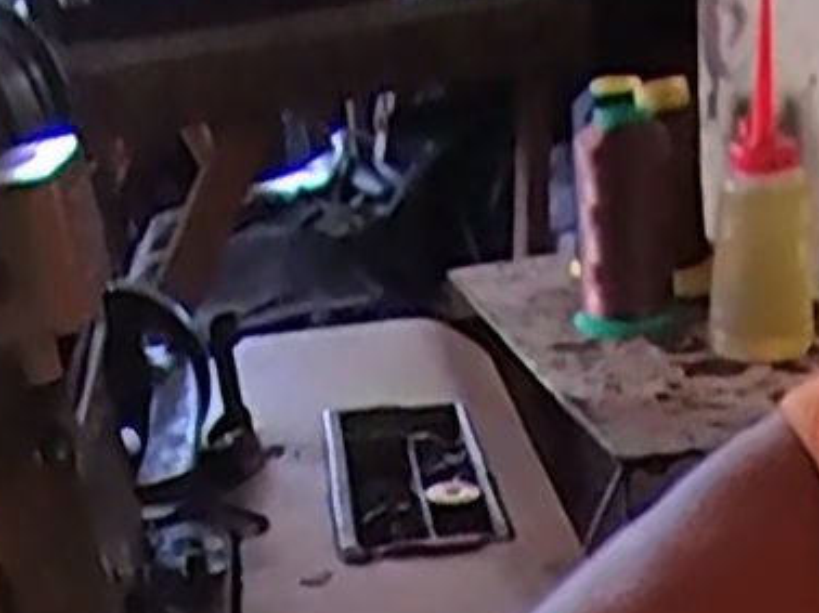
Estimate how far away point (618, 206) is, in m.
0.770
